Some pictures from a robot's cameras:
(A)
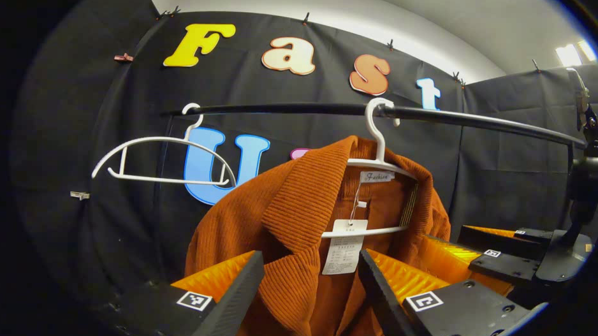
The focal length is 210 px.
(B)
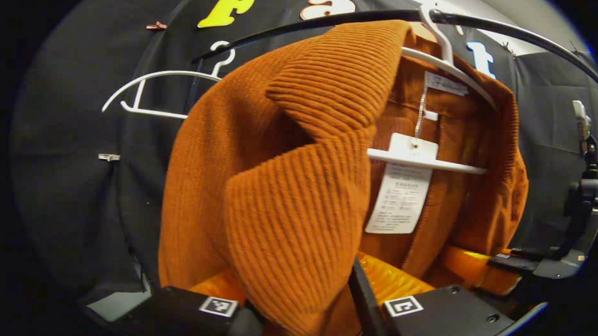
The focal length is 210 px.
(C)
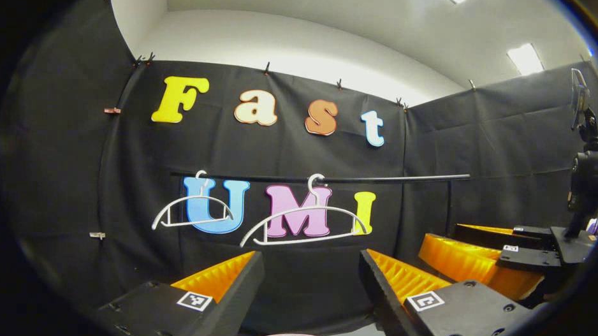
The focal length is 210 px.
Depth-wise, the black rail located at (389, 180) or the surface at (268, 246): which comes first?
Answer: black rail located at (389, 180)
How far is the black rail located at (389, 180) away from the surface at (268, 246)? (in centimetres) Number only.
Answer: 72.5
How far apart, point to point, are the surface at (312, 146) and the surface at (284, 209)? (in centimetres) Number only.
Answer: 41.3
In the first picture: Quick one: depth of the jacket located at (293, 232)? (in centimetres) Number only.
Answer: 16.0
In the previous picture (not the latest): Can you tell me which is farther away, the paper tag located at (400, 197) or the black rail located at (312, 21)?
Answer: black rail
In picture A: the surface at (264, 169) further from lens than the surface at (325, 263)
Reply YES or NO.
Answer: YES
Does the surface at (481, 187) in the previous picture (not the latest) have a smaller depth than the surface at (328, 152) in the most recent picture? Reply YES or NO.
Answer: YES
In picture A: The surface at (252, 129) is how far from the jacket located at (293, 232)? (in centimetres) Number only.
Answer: 62.6
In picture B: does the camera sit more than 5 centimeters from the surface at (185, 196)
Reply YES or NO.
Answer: YES
